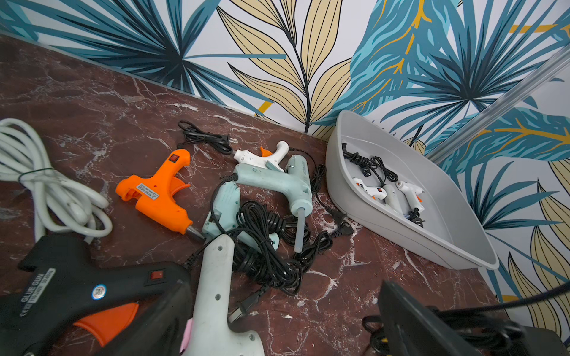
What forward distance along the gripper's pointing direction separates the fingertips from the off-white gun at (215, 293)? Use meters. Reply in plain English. The along-axis distance from the fingertips to the off-white gun at (215, 293) works out to 0.081 m.
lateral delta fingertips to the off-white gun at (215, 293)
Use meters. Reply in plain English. The left/right displacement of the off-white gun at (215, 293) relative to the tool tip is 0.076 m left.
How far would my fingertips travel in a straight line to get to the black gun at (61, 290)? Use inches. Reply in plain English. The black gun at (61, 290) sits 8.4 in from the gripper's fingertips.
